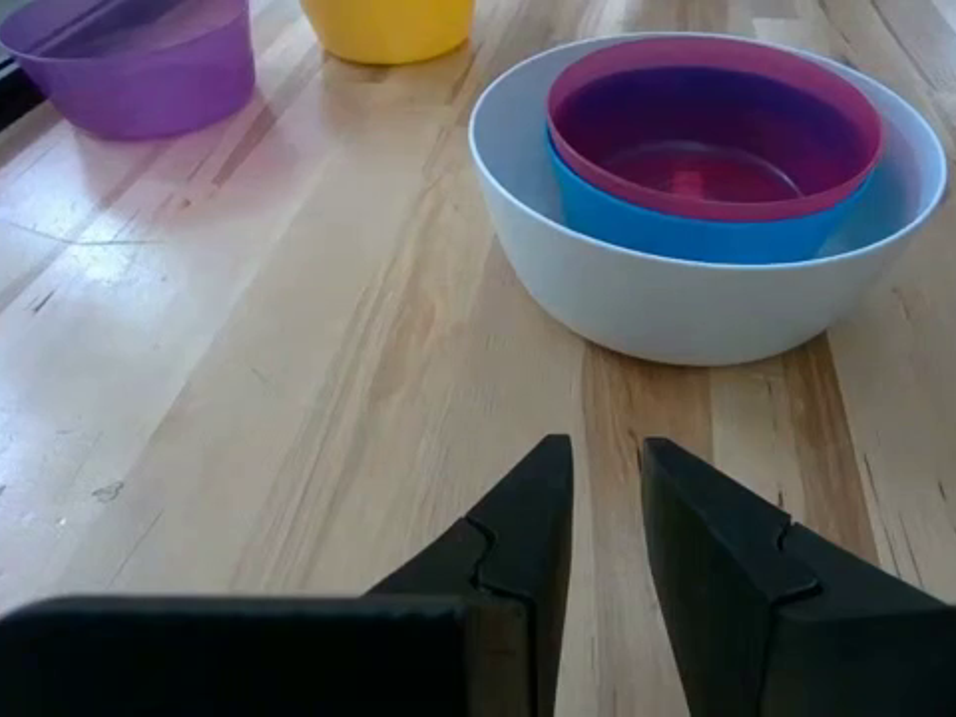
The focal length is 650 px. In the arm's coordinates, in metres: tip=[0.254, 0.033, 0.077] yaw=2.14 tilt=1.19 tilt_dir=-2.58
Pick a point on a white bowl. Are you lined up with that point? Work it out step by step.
White bowl: pixel (664, 309)
Where the gripper would land if lowered straight down: (594, 666)
Offset right in the image ≈ 0.022 m
Offset up in the image ≈ 0.083 m
Image right, in the arm's axes = (cos(yaw), sin(yaw)) = (cos(2.14), sin(2.14)) = (-0.539, 0.842)
Image up, in the arm's axes = (-sin(yaw), cos(yaw)) = (-0.842, -0.539)
Move = offset right * image right + offset up * image up = 0.022 * (-0.539, 0.842) + 0.083 * (-0.842, -0.539) = (-0.082, -0.026) m
Target = tip + move = (0.254, 0.033) + (-0.082, -0.026) = (0.172, 0.007) m
Length of the move = sqrt((-0.082)^2 + (-0.026)^2) = 0.086 m
Lined up (within 0.02 m)? 0.086 >= 0.02, so no
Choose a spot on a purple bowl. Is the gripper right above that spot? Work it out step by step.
Purple bowl: pixel (138, 62)
Where the gripper would land if lowered straight down: (594, 666)
Offset right in the image ≈ -0.207 m
Offset up in the image ≈ 0.251 m
Image right, in the arm's axes = (cos(yaw), sin(yaw)) = (cos(2.14), sin(2.14)) = (-0.539, 0.842)
Image up, in the arm's axes = (-sin(yaw), cos(yaw)) = (-0.842, -0.539)
Move = offset right * image right + offset up * image up = -0.207 * (-0.539, 0.842) + 0.251 * (-0.842, -0.539) = (-0.100, -0.310) m
Target = tip + move = (0.254, 0.033) + (-0.100, -0.310) = (0.154, -0.277) m
Length of the move = sqrt((-0.100)^2 + (-0.310)^2) = 0.326 m
Lined up (within 0.02 m)? 0.326 >= 0.02, so no
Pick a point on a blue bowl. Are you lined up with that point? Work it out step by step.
Blue bowl: pixel (642, 230)
Where the gripper would land if lowered straight down: (594, 666)
Offset right in the image ≈ 0.017 m
Offset up in the image ≈ 0.107 m
Image right, in the arm's axes = (cos(yaw), sin(yaw)) = (cos(2.14), sin(2.14)) = (-0.539, 0.842)
Image up, in the arm's axes = (-sin(yaw), cos(yaw)) = (-0.842, -0.539)
Move = offset right * image right + offset up * image up = 0.017 * (-0.539, 0.842) + 0.107 * (-0.842, -0.539) = (-0.099, -0.043) m
Target = tip + move = (0.254, 0.033) + (-0.099, -0.043) = (0.155, -0.010) m
Length of the move = sqrt((-0.099)^2 + (-0.043)^2) = 0.108 m
Lined up (within 0.02 m)? 0.108 >= 0.02, so no
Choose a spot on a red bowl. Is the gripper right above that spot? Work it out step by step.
Red bowl: pixel (704, 126)
Where the gripper would land if lowered straight down: (594, 666)
Offset right in the image ≈ 0.056 m
Offset up in the image ≈ 0.212 m
Image right, in the arm's axes = (cos(yaw), sin(yaw)) = (cos(2.14), sin(2.14)) = (-0.539, 0.842)
Image up, in the arm's axes = (-sin(yaw), cos(yaw)) = (-0.842, -0.539)
Move = offset right * image right + offset up * image up = 0.056 * (-0.539, 0.842) + 0.212 * (-0.842, -0.539) = (-0.209, -0.067) m
Target = tip + move = (0.254, 0.033) + (-0.209, -0.067) = (0.045, -0.034) m
Length of the move = sqrt((-0.209)^2 + (-0.067)^2) = 0.219 m
Lined up (within 0.02 m)? 0.219 >= 0.02, so no
